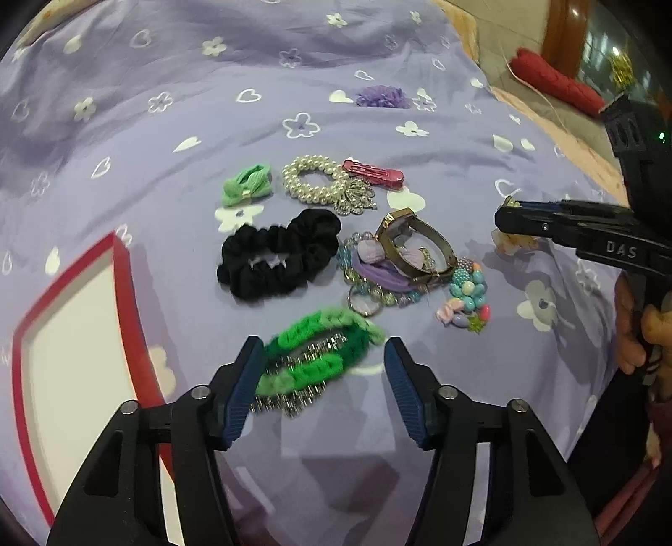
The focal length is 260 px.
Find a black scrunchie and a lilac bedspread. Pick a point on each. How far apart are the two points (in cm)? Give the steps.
Black scrunchie: pixel (309, 240), depth ≈ 17.4 cm
Lilac bedspread: pixel (129, 112), depth ≈ 26.0 cm
Gap in the image plane ≈ 38.0 cm
Depth gap = 26.0 − 17.4 = 8.6 cm
Straight-line distance = √(gap in the image plane² + depth gap²) = √(38.0² + 8.6²) = 39.0 cm
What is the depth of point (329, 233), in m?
0.17
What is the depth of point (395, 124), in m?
0.29
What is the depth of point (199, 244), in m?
0.19
